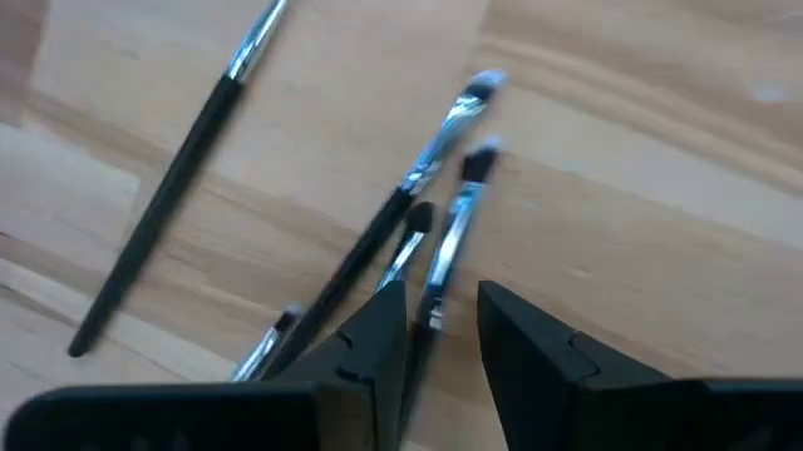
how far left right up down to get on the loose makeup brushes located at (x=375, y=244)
2.0 centimetres to the left, 0.9 centimetres up.

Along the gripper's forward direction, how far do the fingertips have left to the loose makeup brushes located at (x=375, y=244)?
1.2 centimetres.

